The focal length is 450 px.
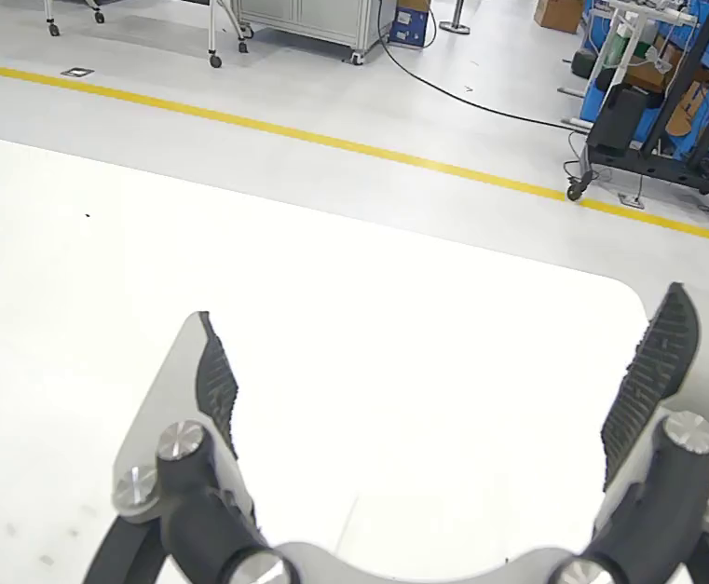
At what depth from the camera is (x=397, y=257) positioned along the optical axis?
47.8cm

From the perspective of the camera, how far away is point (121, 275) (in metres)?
0.423

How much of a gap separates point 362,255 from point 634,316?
11.62 inches

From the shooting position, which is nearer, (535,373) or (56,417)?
(56,417)

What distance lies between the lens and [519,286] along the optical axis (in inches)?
18.26

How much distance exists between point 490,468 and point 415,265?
0.223 metres

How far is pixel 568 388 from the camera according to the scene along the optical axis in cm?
37.0

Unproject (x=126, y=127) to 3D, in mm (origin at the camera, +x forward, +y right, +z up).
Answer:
(2143, -1046, 758)

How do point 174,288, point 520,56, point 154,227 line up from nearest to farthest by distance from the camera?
1. point 174,288
2. point 154,227
3. point 520,56

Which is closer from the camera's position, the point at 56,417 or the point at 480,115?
the point at 56,417

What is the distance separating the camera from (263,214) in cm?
51.0

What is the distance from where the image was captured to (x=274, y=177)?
1.950 metres

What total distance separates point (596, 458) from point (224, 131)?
222.4 cm

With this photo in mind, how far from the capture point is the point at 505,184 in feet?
6.998

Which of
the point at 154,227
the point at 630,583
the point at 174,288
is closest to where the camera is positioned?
the point at 630,583

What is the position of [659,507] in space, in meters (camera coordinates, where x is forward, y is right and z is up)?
(0.061, 0.046, -0.032)

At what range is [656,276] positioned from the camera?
5.720 feet

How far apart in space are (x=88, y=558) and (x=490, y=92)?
3374 millimetres

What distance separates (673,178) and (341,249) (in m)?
2.538

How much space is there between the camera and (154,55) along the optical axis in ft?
9.258

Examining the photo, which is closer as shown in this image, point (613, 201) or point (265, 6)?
point (613, 201)

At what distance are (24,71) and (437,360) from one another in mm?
3096

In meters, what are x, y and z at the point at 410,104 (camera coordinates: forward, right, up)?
(2.720, 0.352, 1.145)
